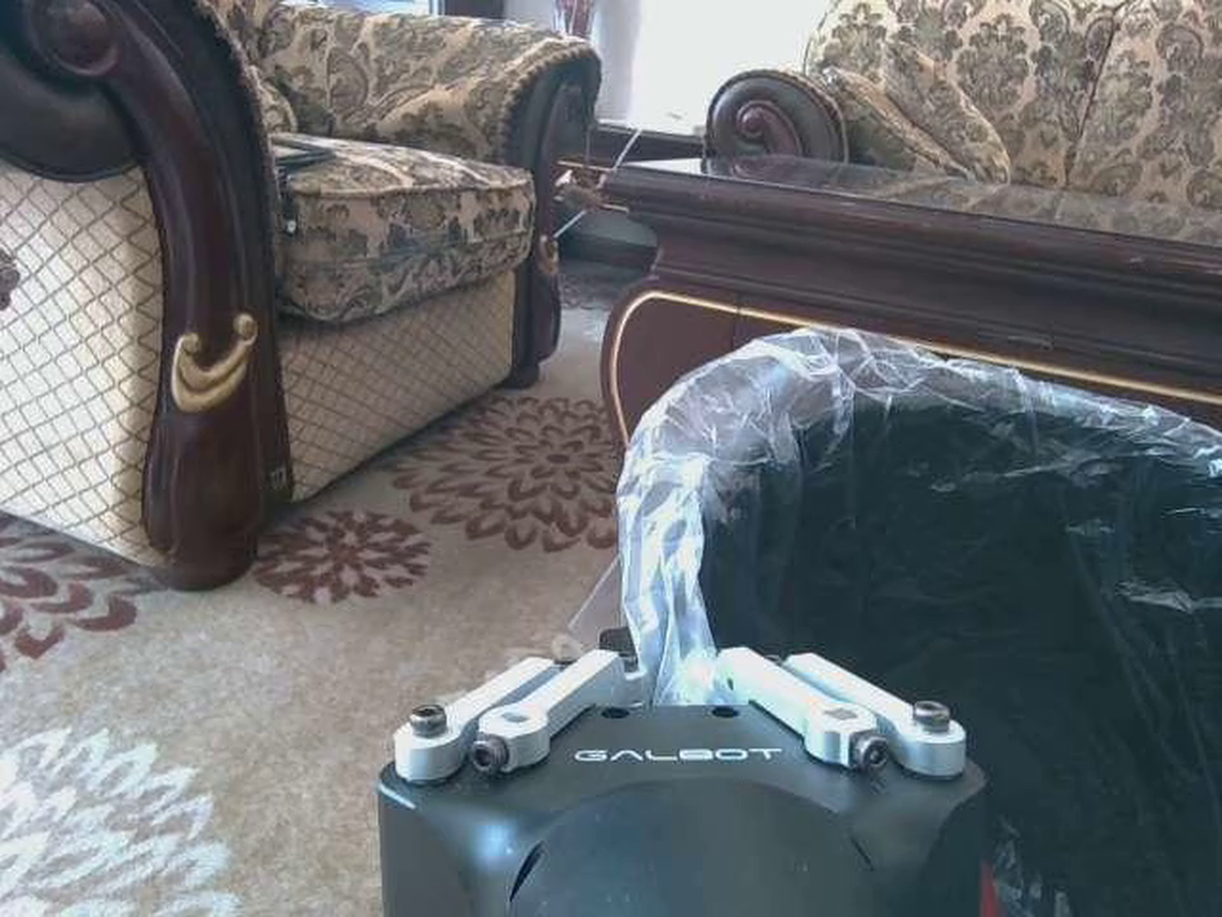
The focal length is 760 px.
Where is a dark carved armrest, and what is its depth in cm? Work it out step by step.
Pixel: (770, 109)
Edges: (709, 112), (841, 116)
Apparent size = √((841 - 709)² + (116 - 112)²) = 132 px
True size ≈ 29.9 cm
Distance = focal length × true size / apparent size = 760 × 29.9 / 132 = 172.2 cm
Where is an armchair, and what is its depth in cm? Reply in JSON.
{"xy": [231, 323], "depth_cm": 79.8}
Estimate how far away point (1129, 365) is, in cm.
57.5
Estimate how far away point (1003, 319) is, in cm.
59.3
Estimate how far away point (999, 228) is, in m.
0.54
